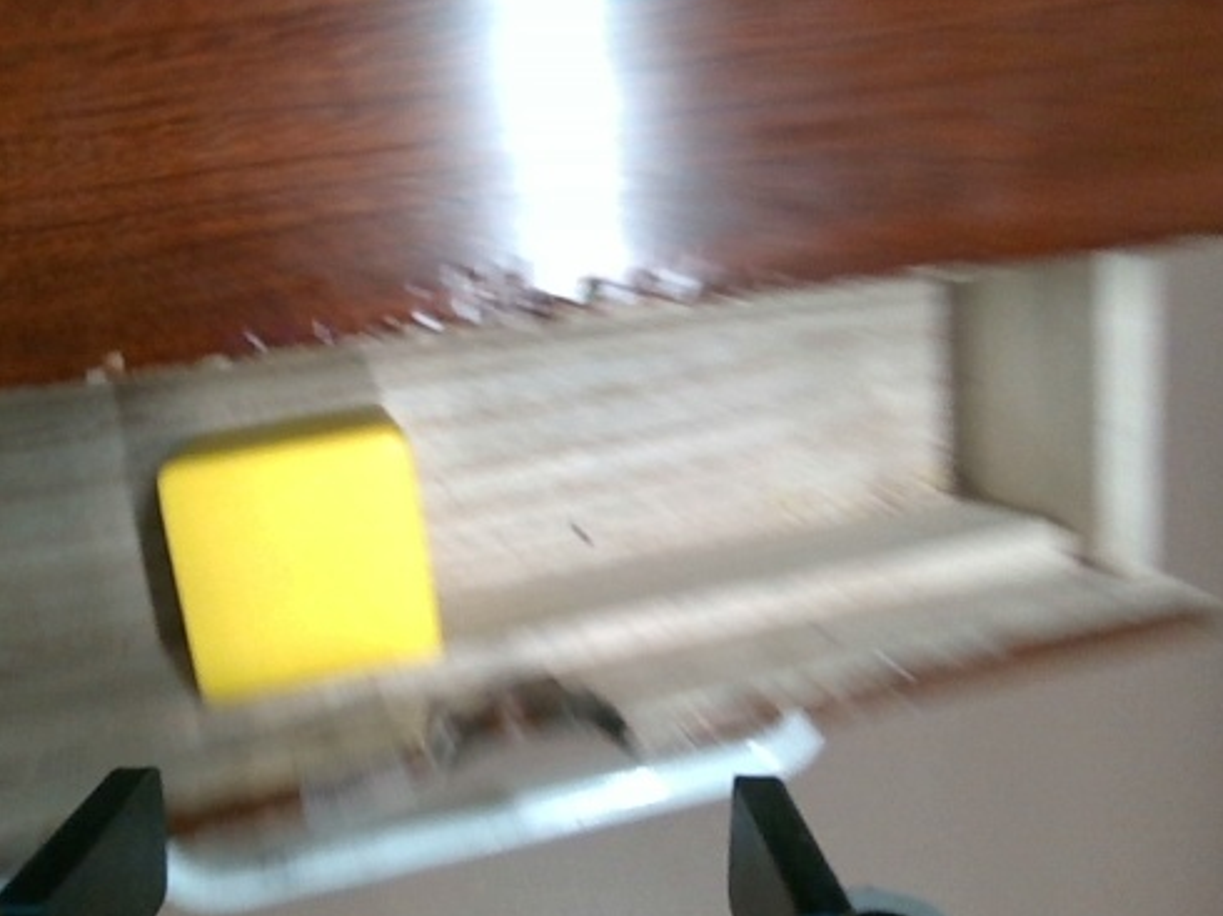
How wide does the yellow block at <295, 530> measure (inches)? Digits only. 2.1
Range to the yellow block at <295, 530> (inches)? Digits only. 8.1
